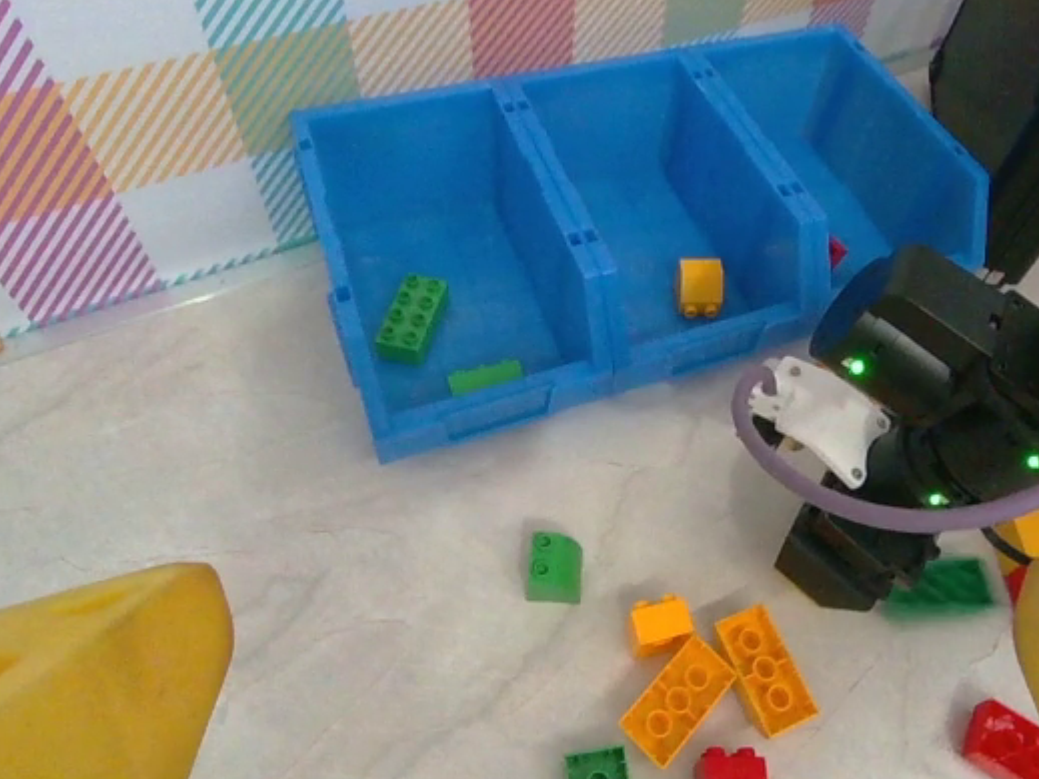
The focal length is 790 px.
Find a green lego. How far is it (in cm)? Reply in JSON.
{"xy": [417, 305], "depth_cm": 55.8}
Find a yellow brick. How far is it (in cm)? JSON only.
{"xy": [661, 623], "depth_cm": 43.0}
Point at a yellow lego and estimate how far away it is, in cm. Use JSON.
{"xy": [689, 685], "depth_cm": 42.1}
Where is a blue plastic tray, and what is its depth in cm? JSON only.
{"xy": [555, 193], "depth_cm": 51.4}
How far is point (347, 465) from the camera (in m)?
0.504
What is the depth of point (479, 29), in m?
0.581
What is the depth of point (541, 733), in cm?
41.9
